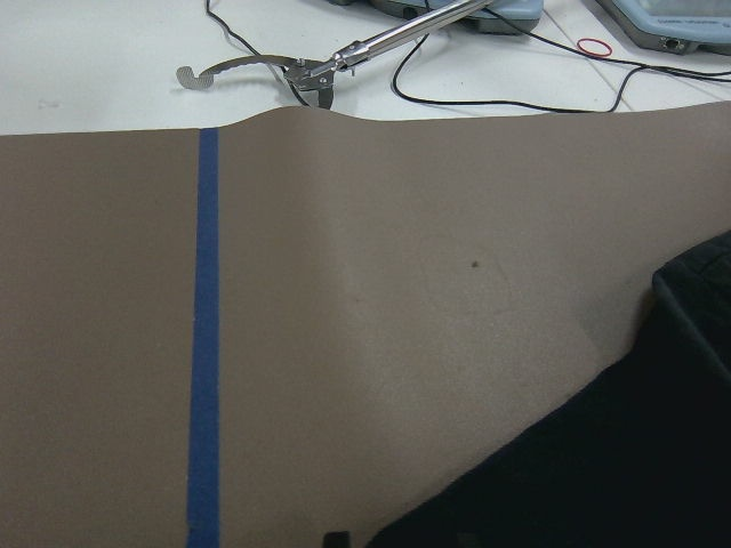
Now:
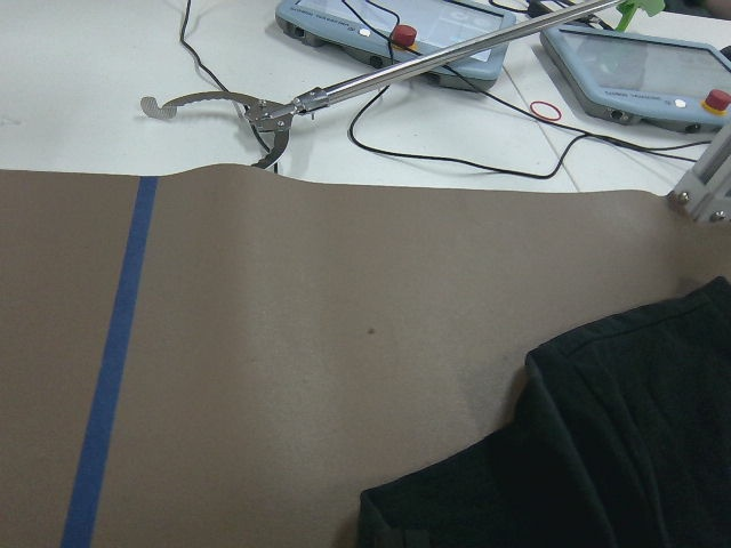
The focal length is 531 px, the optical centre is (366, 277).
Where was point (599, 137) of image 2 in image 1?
[656, 68]
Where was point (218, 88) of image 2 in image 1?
[252, 53]
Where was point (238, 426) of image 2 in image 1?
[352, 370]
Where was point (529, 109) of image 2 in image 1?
[577, 46]
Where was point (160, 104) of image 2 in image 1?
[196, 74]
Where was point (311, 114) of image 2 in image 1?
[351, 70]
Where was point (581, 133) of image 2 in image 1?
[637, 65]
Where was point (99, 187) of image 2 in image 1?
[161, 143]
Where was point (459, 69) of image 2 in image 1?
[500, 10]
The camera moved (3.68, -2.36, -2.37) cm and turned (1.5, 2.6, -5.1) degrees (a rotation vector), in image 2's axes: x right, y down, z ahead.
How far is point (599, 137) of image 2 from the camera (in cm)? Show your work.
Match in image 1: (656, 68)
Lens distortion: small
Corrected for the turn = (656, 68) rotated by (-1.5, -2.6, 5.1) degrees = (639, 113)
Parallax in x = 639 - 599 = 40 px
Pixels from centre = 639 - 366 = 273 px
Depth = (focal length × move right - pixels from centre × move ahead) / parallax = (531 × 3.68 - 273 × (-2.37)) / 40 = (1954.08 - (-647.01)) / 40 = 2601.09 / 40 = 65.0 cm
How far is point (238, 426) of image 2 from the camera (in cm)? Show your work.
Match in image 1: (352, 370)
Lens distortion: small
Corrected for the turn = (352, 370) rotated by (-1.5, -2.6, 5.1) degrees = (319, 382)
Parallax in x = 319 - 238 = 81 px
Pixels from centre = 319 - 366 = -47 px
Depth = (focal length × move right - pixels from centre × move ahead) / parallax = (531 × 3.68 - (-47) × (-2.37)) / 81 = (1954.08 - 111.39) / 81 = 1842.69 / 81 = 22.7 cm
